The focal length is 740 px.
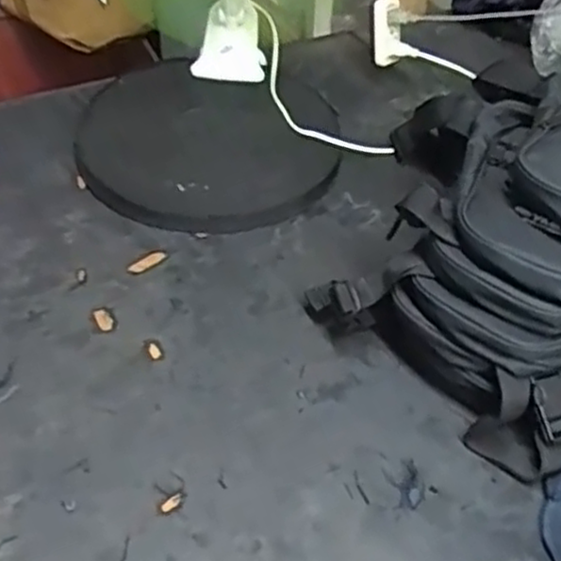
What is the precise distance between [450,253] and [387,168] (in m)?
0.293

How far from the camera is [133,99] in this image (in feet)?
2.672

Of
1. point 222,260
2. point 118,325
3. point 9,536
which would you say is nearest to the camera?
point 9,536

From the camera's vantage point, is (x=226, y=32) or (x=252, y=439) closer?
(x=252, y=439)

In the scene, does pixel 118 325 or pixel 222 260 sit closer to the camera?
pixel 118 325

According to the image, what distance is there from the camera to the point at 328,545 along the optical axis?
0.511 m

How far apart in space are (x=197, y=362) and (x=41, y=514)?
0.162 m

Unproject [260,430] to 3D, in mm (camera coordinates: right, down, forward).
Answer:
(-14, 116, 582)

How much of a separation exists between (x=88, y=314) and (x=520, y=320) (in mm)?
365

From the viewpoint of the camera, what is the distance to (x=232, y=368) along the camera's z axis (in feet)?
2.035

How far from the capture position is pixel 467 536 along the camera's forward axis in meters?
0.520

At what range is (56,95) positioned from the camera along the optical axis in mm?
893

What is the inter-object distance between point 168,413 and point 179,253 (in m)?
0.188

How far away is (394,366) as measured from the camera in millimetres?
634

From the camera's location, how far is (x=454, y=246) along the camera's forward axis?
564mm

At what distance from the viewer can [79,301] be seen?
675 mm

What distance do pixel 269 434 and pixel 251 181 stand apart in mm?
300

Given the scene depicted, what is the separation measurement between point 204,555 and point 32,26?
1.089m

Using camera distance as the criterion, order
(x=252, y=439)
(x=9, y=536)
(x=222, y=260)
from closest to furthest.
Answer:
(x=9, y=536) < (x=252, y=439) < (x=222, y=260)

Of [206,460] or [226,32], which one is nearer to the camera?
[206,460]

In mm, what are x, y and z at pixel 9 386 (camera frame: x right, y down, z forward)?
(-206, 81, 605)

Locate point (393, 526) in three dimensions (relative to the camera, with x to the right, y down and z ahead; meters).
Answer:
(0.081, 0.175, 0.524)

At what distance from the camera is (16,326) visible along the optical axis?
64.4cm
